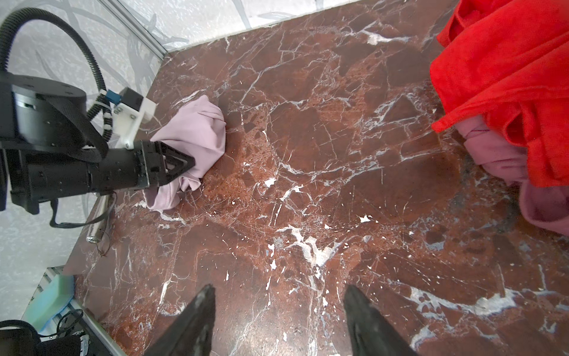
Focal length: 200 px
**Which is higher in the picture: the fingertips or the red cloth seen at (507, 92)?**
The red cloth seen at (507, 92) is higher in the picture.

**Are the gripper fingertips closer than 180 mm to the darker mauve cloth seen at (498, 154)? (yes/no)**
no

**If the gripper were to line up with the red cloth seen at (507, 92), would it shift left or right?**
For the red cloth seen at (507, 92), it's right.

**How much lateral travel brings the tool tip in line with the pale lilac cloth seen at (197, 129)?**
Approximately 147 mm left.

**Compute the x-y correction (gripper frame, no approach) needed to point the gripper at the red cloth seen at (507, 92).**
Shift 193 mm right and 73 mm up.

